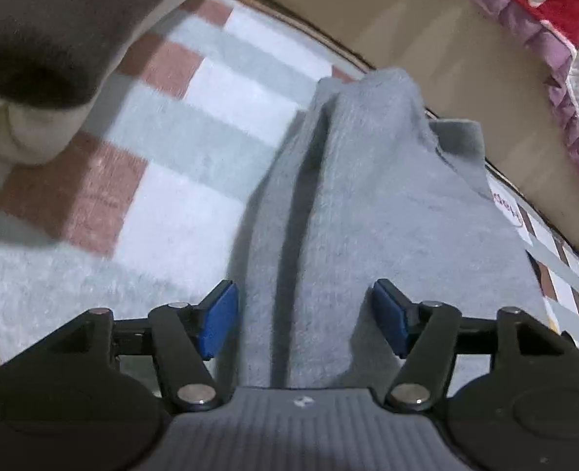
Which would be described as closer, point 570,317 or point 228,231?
point 228,231

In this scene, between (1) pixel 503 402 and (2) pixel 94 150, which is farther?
(2) pixel 94 150

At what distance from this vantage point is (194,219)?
199 millimetres

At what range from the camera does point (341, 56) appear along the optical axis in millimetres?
451

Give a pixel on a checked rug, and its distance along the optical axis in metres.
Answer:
(180,174), 0.208 metres

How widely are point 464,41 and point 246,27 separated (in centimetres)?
32.5

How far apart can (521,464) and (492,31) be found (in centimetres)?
56.0

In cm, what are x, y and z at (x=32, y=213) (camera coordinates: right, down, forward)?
(-12.5, -0.8, 14.3)

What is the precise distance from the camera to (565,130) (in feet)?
1.630

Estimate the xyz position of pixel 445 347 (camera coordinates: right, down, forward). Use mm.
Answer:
(37, 27, 78)

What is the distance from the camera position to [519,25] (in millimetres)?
373

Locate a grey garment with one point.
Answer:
(369, 205)

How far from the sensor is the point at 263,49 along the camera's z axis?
0.339 metres

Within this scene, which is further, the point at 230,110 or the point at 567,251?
the point at 567,251

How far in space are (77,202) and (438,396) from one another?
17.5 cm

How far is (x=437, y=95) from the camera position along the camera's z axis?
0.506 m

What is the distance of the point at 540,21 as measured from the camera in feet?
1.157

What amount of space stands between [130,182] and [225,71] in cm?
15.1

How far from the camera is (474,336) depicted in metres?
0.091
